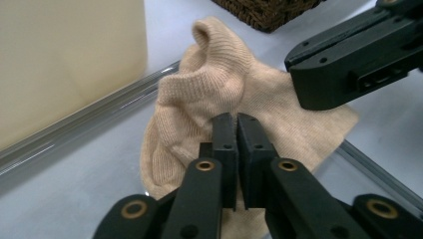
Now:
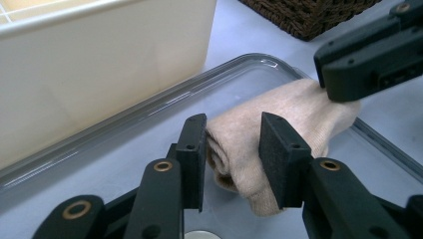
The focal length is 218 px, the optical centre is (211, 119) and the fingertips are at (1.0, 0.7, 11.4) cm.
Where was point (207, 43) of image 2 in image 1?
[143, 39]
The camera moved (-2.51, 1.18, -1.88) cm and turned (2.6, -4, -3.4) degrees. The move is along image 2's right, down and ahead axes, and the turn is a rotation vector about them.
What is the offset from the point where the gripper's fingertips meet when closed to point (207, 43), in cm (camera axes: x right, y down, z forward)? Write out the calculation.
Same point in image 1: (143, 39)
Lens distortion: small
With the camera's turn undone = (143, 39) rotated by (-2.6, 4, 3.4) degrees = (165, 48)
Parallax in x = 165 - 207 = -42 px
Pixels from centre = 165 - 211 = -46 px
Depth = (focal length * move right - pixels from centre * move ahead) / parallax = (218 * (-2.51) - (-46) * (-1.88)) / (-42) = (-547.18 - 86.48) / (-42) = -633.66 / (-42) = 15.1 cm
Right of the camera = (x - centre x) * depth / focal length = (207 - 211) * 15.1 / 218 = -0.3 cm
Down from the camera = (y - centre y) * depth / focal length = (43 - 119) * 15.1 / 218 = -5.3 cm
Offset = (right, down, depth) - fingertips = (-0.3, -5.3, 15.1) - (1.0, 0.7, 11.4) = (-1.3, -6.0, 3.7) cm
Is that point where the fingertips would close? no
